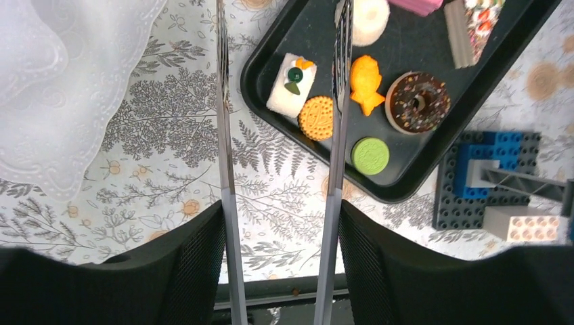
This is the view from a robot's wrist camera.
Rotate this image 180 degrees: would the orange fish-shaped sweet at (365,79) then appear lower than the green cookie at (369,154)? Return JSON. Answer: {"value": "yes"}
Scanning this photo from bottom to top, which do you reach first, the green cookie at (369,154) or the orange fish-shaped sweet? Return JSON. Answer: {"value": "the green cookie"}
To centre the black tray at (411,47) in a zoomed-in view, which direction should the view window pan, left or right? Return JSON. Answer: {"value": "right"}
